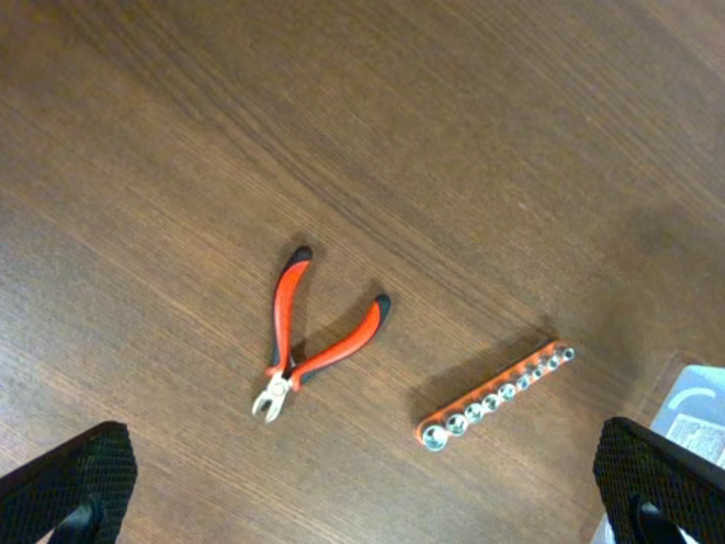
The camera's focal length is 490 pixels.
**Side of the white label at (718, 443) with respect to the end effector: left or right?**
right

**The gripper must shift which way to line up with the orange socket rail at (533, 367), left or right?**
right

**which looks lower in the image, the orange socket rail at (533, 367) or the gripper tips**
the gripper tips

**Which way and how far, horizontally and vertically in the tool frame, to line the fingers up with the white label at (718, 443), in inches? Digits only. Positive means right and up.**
8.4, -6.0

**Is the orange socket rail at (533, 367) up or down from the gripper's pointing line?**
down

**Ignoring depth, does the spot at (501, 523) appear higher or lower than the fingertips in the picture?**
lower

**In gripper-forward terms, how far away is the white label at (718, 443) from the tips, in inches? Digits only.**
6.0

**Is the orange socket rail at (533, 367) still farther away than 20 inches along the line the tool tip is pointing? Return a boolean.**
false

